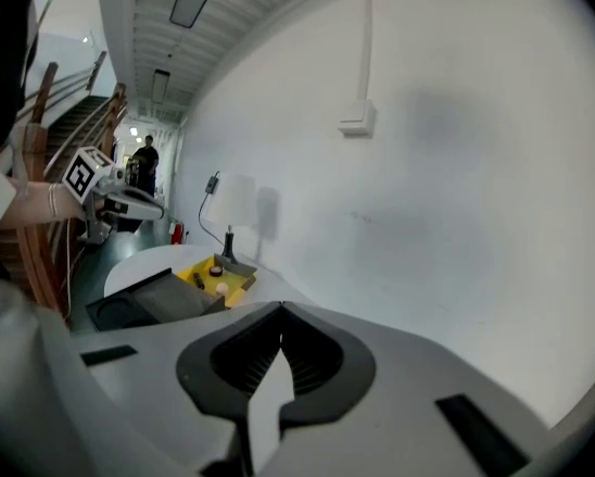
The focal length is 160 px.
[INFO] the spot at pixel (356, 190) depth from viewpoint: 42.6 centimetres
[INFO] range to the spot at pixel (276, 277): 65.0 centimetres
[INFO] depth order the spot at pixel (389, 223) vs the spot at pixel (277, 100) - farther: The spot at pixel (277, 100)
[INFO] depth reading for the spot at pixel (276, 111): 60.3 centimetres
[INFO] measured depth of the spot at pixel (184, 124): 223.0 centimetres
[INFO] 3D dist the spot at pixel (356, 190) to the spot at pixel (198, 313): 49.6 centimetres
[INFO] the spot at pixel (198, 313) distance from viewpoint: 31.2 centimetres
